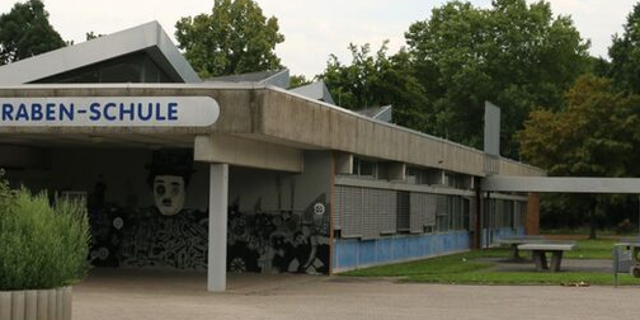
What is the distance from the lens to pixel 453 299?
23.6 metres

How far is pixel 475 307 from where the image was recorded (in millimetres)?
21715

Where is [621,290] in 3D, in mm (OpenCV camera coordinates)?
(6213, 2678, 26499)

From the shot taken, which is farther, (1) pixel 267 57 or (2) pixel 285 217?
(1) pixel 267 57

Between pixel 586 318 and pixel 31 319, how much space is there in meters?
8.83

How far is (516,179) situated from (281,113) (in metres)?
27.0

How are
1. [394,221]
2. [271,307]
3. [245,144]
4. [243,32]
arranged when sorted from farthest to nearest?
[243,32], [394,221], [245,144], [271,307]

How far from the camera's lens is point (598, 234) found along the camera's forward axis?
7602cm

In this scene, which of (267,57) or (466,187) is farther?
(267,57)

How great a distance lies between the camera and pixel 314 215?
29708 mm

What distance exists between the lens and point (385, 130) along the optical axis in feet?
110

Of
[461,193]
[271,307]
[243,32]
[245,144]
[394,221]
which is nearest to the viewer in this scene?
[271,307]

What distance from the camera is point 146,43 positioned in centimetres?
3095

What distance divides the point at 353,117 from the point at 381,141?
3.10 m

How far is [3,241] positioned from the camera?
15834 millimetres

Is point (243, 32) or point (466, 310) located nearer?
point (466, 310)

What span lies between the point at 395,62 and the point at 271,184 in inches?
1556

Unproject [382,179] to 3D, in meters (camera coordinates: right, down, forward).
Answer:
(1.73, 0.54, 35.16)

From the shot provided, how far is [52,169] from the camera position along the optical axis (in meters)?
31.7

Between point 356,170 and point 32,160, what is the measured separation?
8.03 meters

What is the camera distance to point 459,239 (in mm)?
47198

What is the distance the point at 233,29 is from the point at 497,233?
17434 mm

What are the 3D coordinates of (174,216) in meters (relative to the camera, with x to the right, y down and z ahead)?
(-3.50, 1.36, 30.77)
